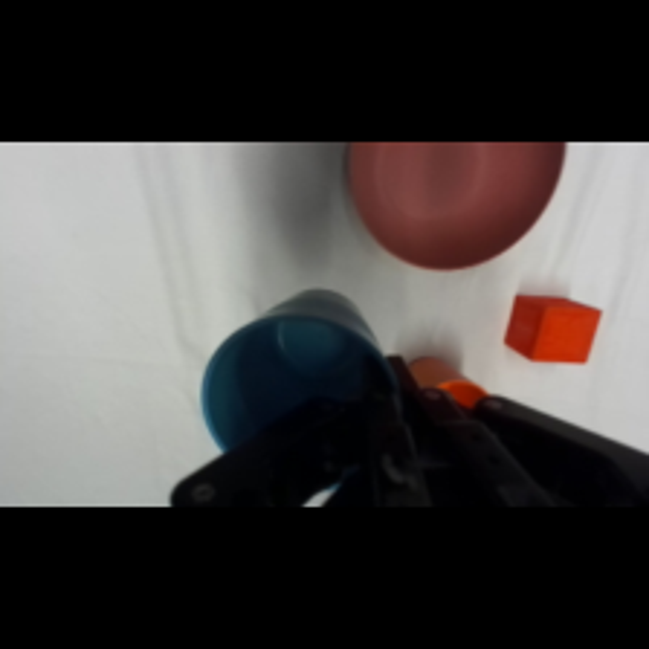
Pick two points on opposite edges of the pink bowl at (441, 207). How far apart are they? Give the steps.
Physical size ≈ 15.9 cm
Edges: (357, 205), (546, 205)
Apparent size = 546 - 357 = 189 px
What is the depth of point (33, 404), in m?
0.397
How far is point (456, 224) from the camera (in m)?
0.346
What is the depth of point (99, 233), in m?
0.346
